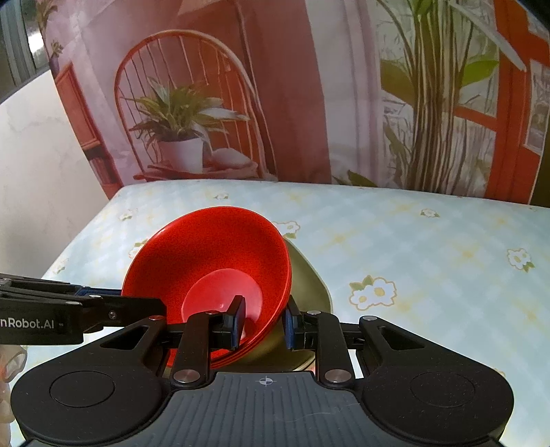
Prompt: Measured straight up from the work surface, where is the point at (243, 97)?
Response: Its height is 0.135 m.

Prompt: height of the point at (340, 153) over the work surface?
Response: Its height is 0.019 m.

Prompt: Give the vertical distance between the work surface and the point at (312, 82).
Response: It's 0.149 m up.

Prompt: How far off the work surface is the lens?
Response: It's 0.203 m up.

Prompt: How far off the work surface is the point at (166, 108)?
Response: Its height is 0.148 m.

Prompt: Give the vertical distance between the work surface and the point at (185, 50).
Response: It's 0.258 m up.

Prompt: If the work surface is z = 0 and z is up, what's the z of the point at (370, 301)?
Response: It's 0.000 m up.

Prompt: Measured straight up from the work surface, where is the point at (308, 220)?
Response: Its height is 0.000 m.

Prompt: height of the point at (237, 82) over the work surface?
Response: Its height is 0.166 m.

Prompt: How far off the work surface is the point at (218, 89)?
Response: It's 0.161 m up.

